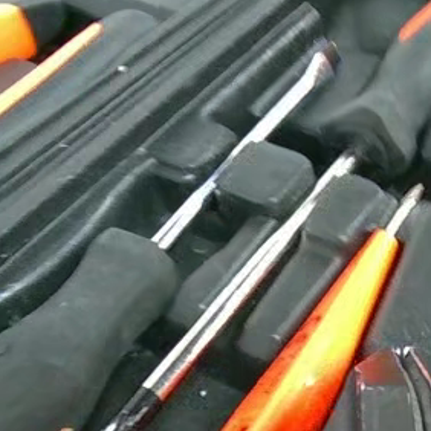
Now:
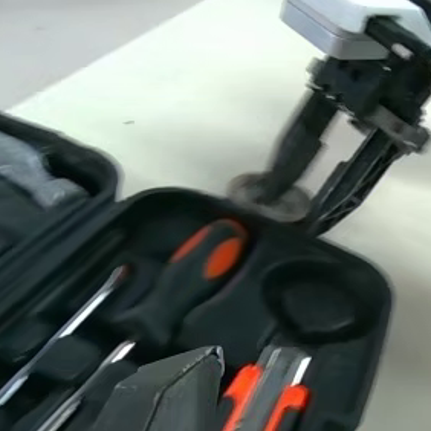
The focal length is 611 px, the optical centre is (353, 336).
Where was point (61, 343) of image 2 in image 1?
[252, 151]
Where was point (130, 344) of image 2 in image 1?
[355, 157]
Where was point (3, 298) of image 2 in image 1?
[159, 89]
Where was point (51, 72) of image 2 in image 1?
out of view
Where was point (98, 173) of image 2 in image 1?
out of view
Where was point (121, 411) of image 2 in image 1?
on the gripper
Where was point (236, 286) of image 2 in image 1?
out of view
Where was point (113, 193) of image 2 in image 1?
out of view
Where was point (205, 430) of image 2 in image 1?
on the gripper
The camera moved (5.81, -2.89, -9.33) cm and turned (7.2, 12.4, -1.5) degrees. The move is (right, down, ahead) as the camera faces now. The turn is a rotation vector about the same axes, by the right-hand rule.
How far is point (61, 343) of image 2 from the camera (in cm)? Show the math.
In image 1: (252, 151)
Lens distortion: small
With the camera's turn undone = (252, 151) rotated by (-7.2, -12.4, 1.5) degrees = (118, 220)
Shift in y = 220 − 343 = -123 px
Pixels from centre = 220 − 336 = -116 px
Depth = (focal length × move down − pixels from centre × move ahead) / shift = (611 × (-2.89) − (-116) × (-9.33)) / (-123) = (-1765.79 − 1082.28) / (-123) = -2848.07 / (-123) = 23.2 cm
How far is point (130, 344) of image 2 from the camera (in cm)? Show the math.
In image 1: (355, 157)
Lens distortion: small
With the camera's turn undone = (355, 157) rotated by (-7.2, -12.4, 1.5) degrees = (226, 233)
Shift in y = 233 − 344 = -111 px
Pixels from centre = 233 − 336 = -103 px
Depth = (focal length × move down − pixels from centre × move ahead) / shift = (611 × (-2.89) − (-103) × (-9.33)) / (-111) = (-1765.79 − 960.99) / (-111) = -2726.78 / (-111) = 24.6 cm
